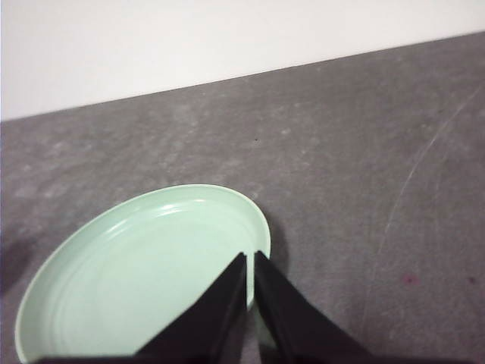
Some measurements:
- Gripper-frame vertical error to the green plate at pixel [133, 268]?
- Down 108 millimeters
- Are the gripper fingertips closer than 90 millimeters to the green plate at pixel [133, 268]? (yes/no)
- No
